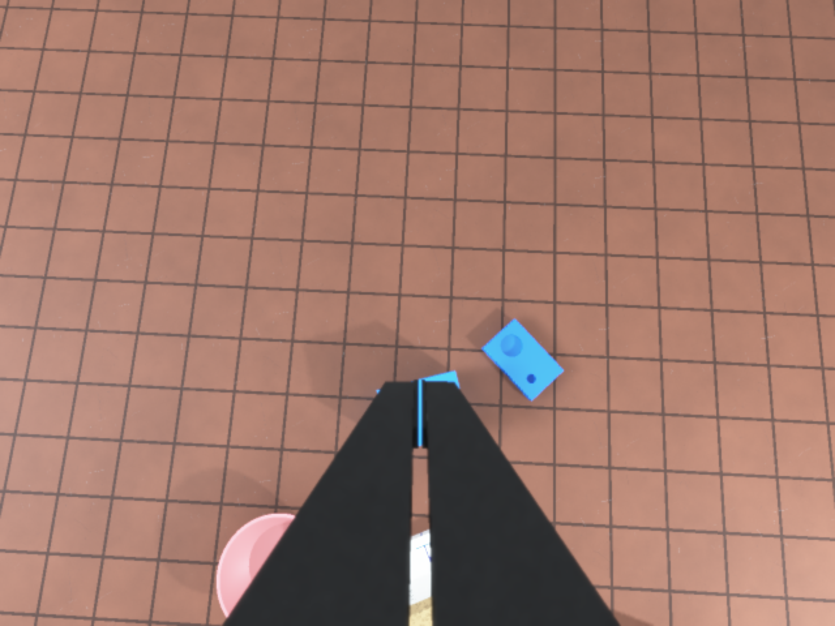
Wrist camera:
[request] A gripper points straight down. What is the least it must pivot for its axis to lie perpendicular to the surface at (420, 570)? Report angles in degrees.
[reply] Approx. 0°.
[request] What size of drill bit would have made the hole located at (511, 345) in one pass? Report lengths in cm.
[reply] Approx. 2 centimetres.
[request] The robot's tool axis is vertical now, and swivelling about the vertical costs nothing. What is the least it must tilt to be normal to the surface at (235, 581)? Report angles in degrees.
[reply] Approx. 58°.
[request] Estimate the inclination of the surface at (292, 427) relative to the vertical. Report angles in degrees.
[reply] Approx. 90°.
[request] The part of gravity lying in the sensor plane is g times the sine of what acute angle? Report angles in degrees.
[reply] Approx. 8°.
